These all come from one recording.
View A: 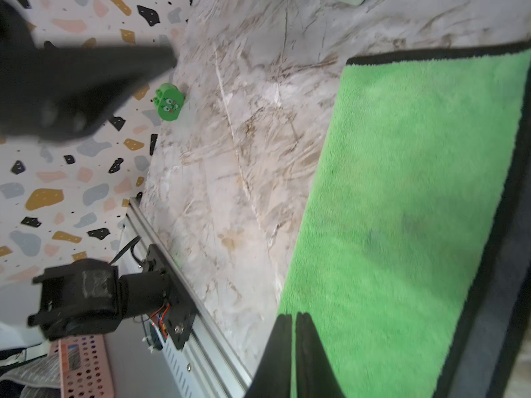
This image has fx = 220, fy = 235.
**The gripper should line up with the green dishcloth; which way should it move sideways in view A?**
Right.

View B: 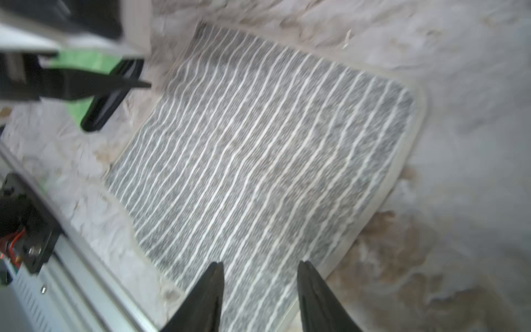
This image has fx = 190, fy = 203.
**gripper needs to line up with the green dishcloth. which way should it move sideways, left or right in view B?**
Left.

